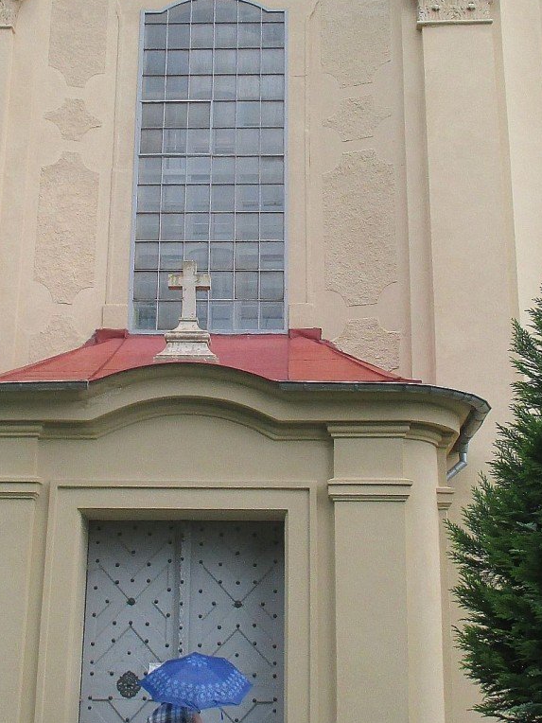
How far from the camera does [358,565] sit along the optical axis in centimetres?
999

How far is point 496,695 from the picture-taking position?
6779 millimetres

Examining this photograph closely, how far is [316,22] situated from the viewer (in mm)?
14323

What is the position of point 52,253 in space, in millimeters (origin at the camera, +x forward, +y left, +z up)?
(13410, 2129, 1054)

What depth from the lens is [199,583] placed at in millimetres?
10680

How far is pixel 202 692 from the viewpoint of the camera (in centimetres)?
879

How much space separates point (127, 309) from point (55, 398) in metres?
3.03

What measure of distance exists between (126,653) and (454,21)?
23.1 feet

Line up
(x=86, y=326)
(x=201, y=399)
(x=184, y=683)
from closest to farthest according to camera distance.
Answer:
(x=184, y=683) → (x=201, y=399) → (x=86, y=326)

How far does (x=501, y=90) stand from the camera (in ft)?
44.1

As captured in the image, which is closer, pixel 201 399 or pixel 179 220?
pixel 201 399

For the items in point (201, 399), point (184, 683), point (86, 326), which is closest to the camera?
point (184, 683)

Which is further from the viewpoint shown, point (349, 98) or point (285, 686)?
point (349, 98)

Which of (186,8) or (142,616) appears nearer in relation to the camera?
(142,616)

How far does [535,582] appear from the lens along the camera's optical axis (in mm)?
6240

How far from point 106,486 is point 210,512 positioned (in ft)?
2.63

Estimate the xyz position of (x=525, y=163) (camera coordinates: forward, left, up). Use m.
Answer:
(13.56, -2.49, 1.94)

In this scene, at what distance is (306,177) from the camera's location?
13.7m

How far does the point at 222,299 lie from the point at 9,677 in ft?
15.7

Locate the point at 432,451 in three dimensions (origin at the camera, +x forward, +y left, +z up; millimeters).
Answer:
(10643, -1229, -683)

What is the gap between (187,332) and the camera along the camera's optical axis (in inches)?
437

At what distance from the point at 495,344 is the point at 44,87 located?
205 inches

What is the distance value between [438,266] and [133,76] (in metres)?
3.84
